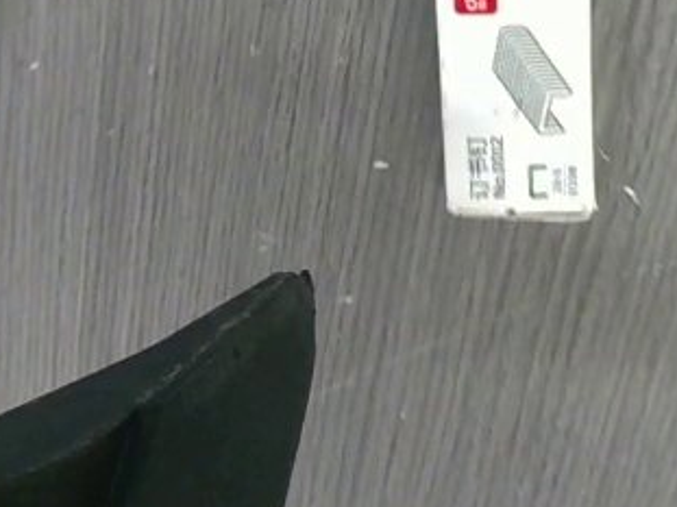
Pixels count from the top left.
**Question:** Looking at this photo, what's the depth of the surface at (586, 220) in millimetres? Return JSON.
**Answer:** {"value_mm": 207}

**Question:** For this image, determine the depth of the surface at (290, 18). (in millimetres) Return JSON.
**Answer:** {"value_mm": 205}

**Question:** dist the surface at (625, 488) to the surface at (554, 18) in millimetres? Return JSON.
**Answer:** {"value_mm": 123}

